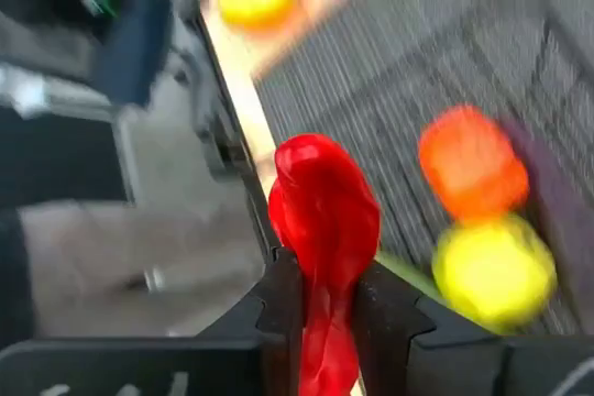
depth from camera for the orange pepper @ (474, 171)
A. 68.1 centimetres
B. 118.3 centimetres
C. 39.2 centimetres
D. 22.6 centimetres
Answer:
D
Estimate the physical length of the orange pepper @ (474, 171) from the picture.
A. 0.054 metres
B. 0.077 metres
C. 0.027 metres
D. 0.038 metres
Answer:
B
